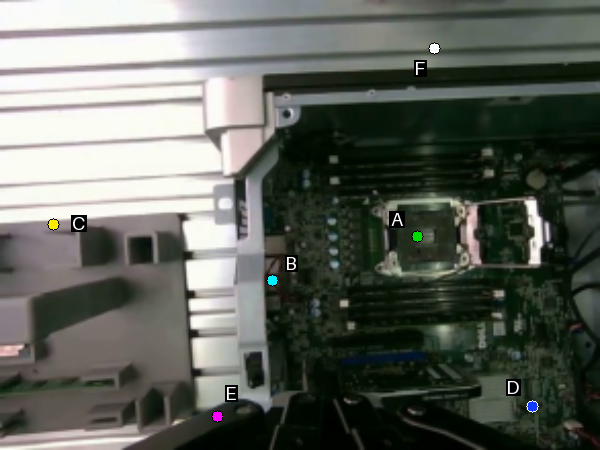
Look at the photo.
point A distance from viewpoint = 0.362 m
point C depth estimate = 0.372 m
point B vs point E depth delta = 0.244 m
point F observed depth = 0.385 m
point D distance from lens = 0.362 m
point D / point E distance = 0.384 m
